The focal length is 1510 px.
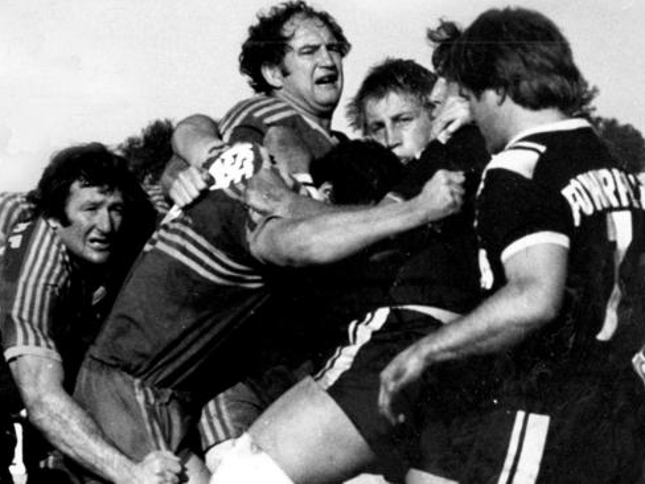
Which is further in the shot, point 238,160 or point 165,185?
point 165,185

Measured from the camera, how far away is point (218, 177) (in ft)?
16.7

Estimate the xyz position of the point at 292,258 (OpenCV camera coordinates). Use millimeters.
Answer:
(-90, 50, 4558)

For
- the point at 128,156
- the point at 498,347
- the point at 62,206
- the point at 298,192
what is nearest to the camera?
the point at 498,347

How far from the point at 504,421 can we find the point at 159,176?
346 centimetres

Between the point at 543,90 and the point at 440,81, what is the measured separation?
1076 mm

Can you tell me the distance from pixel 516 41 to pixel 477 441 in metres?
1.11

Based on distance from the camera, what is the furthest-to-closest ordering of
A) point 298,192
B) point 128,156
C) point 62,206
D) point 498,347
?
1. point 128,156
2. point 62,206
3. point 298,192
4. point 498,347

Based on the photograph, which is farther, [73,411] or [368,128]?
[368,128]

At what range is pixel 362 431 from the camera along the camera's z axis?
171 inches

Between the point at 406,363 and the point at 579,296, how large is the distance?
1.62ft

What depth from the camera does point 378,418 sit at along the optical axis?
433 cm

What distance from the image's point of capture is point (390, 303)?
462 cm

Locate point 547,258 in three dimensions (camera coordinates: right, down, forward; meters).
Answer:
(0.59, 0.04, 3.94)

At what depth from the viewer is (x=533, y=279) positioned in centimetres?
392

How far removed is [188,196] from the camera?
5107 mm

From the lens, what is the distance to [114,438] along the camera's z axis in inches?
206

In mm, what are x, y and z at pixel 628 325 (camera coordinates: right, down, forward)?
(836, 229, 4146)

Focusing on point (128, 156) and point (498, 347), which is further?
point (128, 156)

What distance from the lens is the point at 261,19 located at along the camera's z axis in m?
6.37

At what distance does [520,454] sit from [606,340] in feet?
1.27

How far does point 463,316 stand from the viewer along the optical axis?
13.5 ft

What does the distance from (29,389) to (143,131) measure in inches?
84.2
